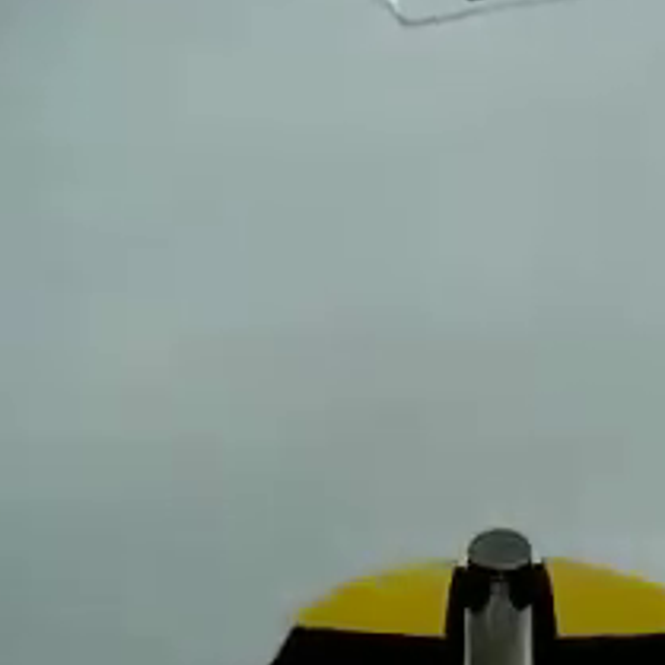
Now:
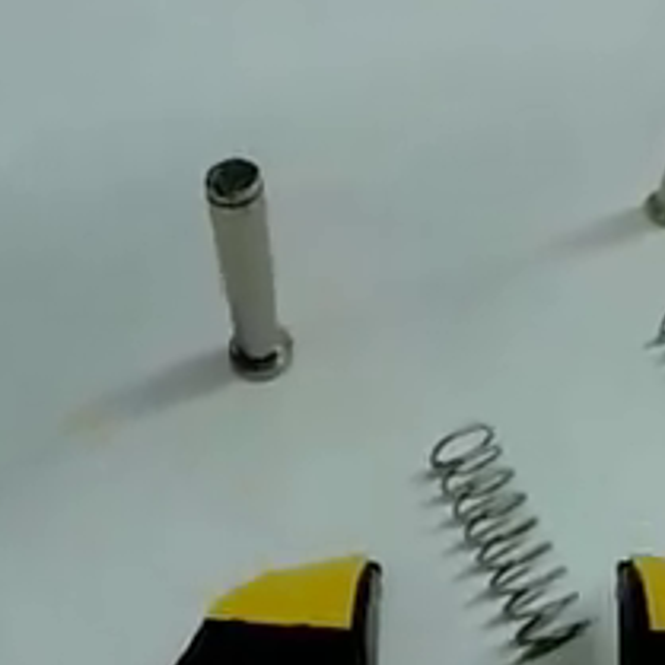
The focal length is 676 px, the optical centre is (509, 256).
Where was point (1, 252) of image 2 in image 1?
[168, 516]
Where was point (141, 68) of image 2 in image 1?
[306, 223]
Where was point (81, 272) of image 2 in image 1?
[277, 561]
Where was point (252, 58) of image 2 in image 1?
[447, 218]
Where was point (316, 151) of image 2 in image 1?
[546, 385]
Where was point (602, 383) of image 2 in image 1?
out of view
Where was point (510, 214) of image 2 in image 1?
out of view
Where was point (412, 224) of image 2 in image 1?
out of view
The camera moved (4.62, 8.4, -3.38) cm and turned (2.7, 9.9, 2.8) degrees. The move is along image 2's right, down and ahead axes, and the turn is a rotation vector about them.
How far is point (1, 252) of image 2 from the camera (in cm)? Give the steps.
Same point in image 1: (168, 516)
Lens distortion: too large to triangulate
Estimated depth ≈ 17.0 cm
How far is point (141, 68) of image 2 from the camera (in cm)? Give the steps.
Same point in image 1: (306, 223)
Lens distortion: too large to triangulate
Estimated depth ≈ 25.1 cm
